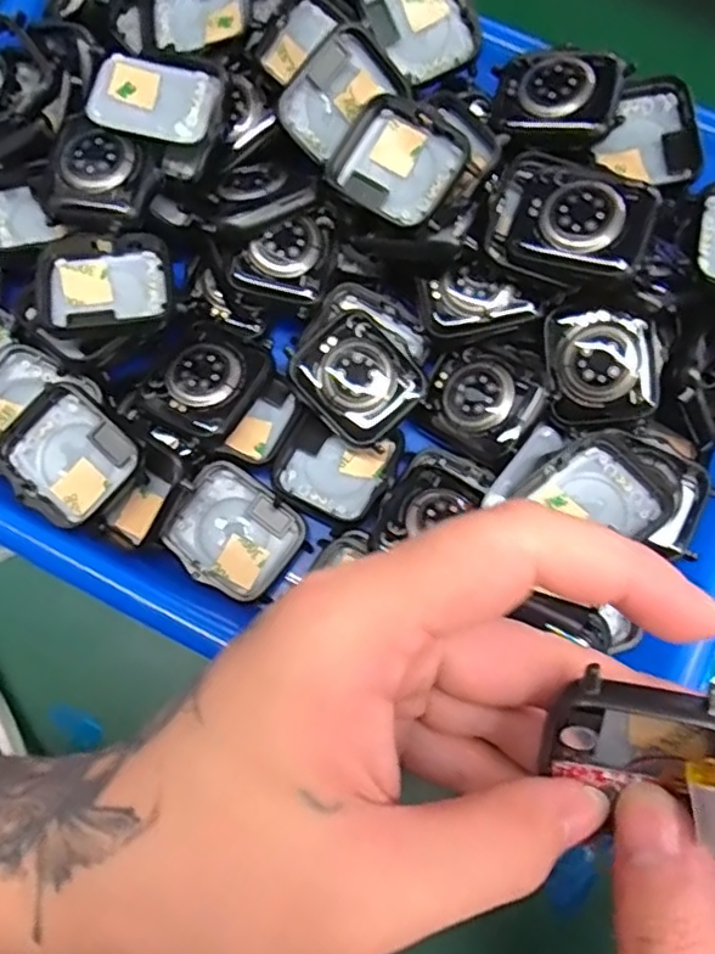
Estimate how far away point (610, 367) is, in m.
0.234
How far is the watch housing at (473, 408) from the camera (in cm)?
24.6
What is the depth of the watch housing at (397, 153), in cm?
24.4
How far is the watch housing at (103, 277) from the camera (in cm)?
24.2
